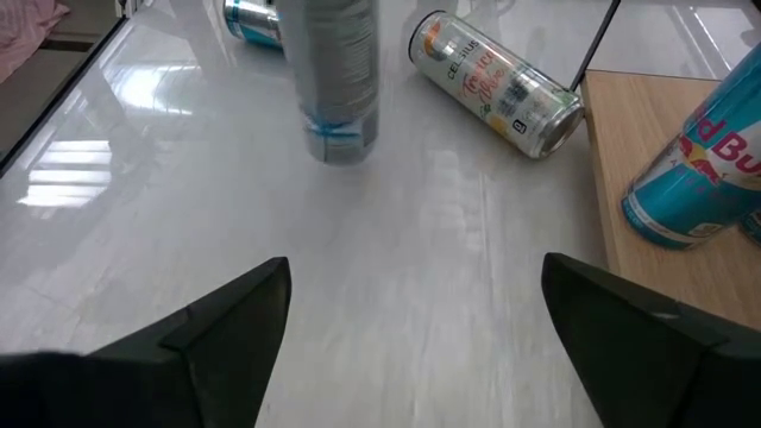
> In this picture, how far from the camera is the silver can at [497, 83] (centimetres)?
30.1cm
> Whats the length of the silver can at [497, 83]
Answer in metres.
0.162m
